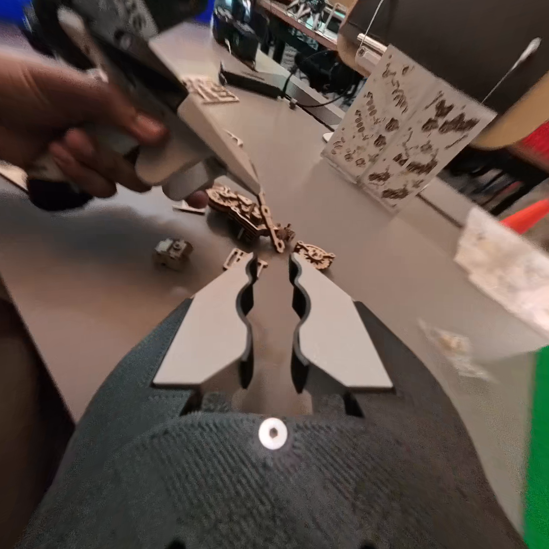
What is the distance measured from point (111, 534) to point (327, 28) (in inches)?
105.52

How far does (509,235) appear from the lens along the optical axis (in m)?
0.50

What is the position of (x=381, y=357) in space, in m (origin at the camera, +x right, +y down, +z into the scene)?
(0.033, 0.026, 0.071)

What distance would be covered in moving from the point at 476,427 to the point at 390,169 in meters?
0.35

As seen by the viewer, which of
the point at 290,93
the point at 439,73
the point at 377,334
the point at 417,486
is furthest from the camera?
the point at 290,93

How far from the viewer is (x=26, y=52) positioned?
1.043 ft

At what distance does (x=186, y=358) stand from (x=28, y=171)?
0.625ft

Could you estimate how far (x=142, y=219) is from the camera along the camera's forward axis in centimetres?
22.2

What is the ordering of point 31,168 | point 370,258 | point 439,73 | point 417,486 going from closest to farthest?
1. point 417,486
2. point 31,168
3. point 370,258
4. point 439,73

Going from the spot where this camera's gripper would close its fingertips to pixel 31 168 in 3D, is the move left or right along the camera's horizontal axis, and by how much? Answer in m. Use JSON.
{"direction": "left", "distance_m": 0.164}

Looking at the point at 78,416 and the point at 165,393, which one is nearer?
the point at 165,393

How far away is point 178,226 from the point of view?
0.23 metres

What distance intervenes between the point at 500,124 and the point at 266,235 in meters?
0.36

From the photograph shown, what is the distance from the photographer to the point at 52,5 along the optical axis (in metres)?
0.14

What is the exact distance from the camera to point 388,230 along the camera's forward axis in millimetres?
356

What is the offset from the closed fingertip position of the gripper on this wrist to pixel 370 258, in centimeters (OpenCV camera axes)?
(12.4, -0.6, 14.5)

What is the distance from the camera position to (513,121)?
1.010 feet

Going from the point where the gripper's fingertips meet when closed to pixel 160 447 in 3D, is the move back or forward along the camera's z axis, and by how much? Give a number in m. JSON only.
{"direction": "back", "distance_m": 0.105}

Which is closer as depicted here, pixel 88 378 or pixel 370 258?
pixel 88 378

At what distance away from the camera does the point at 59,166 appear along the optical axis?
0.488 ft

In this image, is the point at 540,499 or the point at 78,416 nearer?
the point at 78,416

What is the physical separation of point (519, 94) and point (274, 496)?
1.599 feet

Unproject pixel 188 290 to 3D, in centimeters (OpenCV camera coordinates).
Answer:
(-7.3, 1.3, 19.6)

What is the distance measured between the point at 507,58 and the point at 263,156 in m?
0.34

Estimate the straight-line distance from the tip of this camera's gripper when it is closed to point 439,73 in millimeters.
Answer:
399

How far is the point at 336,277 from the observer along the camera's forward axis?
10.21 inches

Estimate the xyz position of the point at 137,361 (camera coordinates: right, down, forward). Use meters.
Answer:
(-0.041, 0.026, 0.069)
